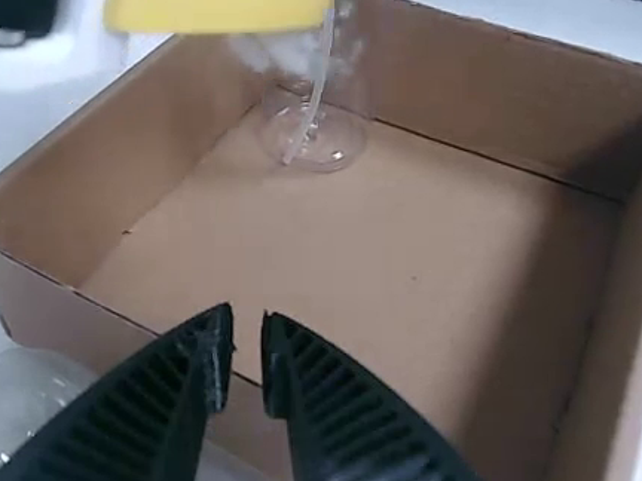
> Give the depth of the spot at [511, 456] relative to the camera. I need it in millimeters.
199 mm or so.
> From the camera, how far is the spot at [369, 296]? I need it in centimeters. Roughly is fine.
Somewhere near 24 cm.
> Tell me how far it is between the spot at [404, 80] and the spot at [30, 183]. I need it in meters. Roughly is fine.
Roughly 0.16 m in a straight line.
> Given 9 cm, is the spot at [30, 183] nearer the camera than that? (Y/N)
N.
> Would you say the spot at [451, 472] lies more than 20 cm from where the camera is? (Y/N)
N.
